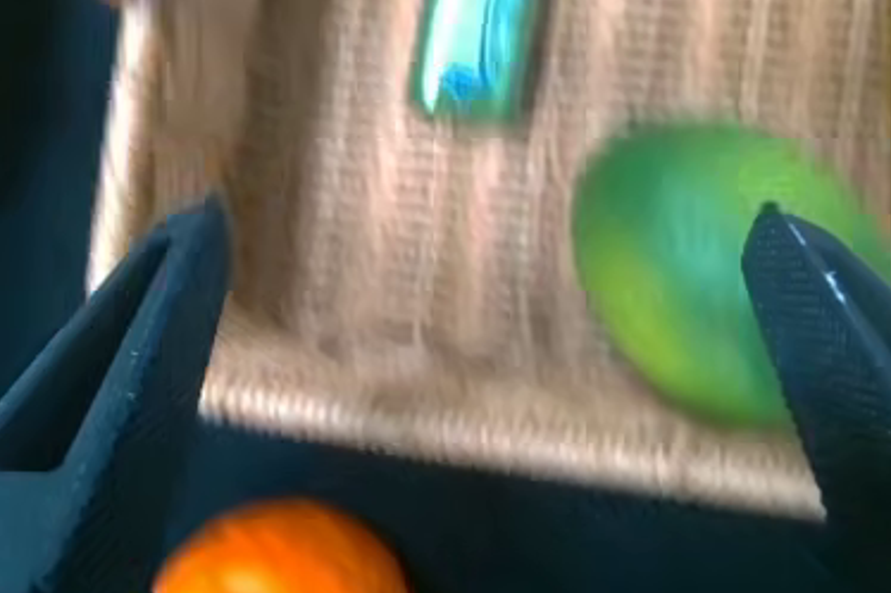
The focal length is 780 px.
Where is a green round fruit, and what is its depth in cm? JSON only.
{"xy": [680, 182], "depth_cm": 16.9}
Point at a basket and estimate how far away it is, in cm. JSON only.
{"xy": [415, 346], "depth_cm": 22.9}
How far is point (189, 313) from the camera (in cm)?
10.4
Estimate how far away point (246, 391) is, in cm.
16.9
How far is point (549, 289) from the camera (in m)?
0.23
